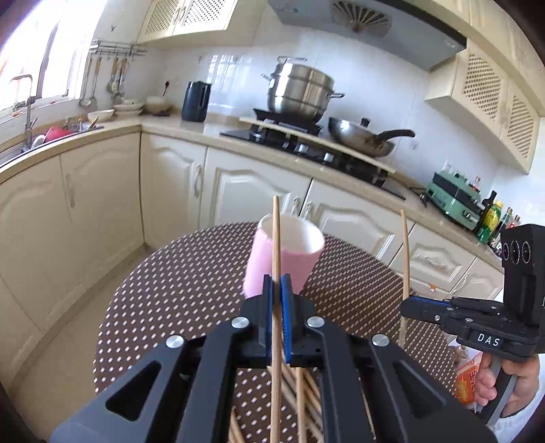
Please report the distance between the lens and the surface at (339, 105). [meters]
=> It's roughly 1.004 m from the lens.
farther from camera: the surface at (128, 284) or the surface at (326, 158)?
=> The more distant is the surface at (326, 158).
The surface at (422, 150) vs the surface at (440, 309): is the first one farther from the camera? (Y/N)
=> Y.
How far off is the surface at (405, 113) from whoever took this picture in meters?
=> Roughly 0.895 m.
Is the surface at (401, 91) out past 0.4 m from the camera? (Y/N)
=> Y.
